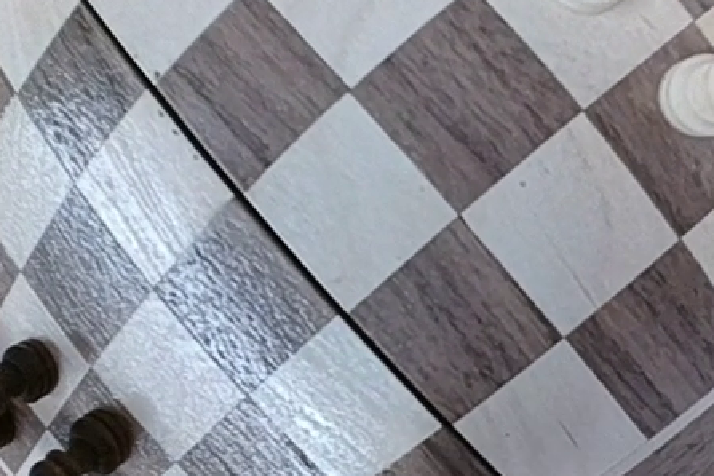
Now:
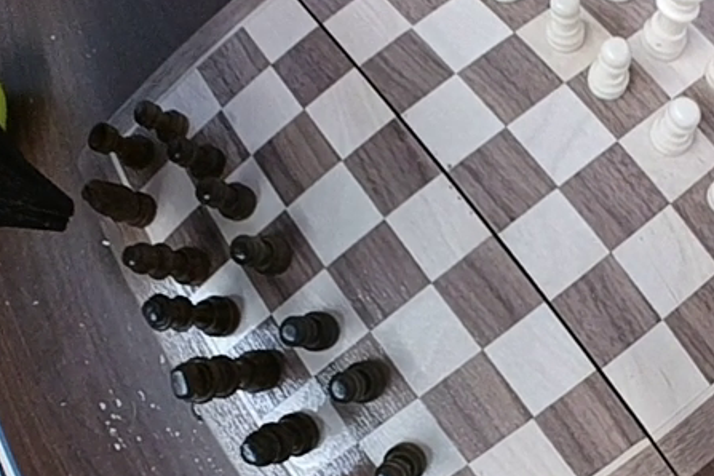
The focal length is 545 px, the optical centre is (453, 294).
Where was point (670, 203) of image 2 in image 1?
[582, 110]
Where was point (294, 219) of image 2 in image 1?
out of view
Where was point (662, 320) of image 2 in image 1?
[563, 338]
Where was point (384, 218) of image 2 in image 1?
[74, 182]
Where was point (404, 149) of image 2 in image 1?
[91, 57]
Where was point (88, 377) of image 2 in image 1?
out of view
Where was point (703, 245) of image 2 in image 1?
[648, 192]
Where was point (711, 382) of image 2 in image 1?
[650, 436]
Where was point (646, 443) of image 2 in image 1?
out of view
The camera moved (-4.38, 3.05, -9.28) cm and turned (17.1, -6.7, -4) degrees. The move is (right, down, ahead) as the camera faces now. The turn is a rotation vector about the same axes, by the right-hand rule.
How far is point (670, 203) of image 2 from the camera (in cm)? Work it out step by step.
Match in image 1: (582, 110)
Lens distortion: too large to triangulate
Depth by eye ≈ 18.7 cm
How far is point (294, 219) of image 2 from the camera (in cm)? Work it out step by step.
Match in image 1: out of view, so can't triangulate
Depth by eye ≈ 20.9 cm
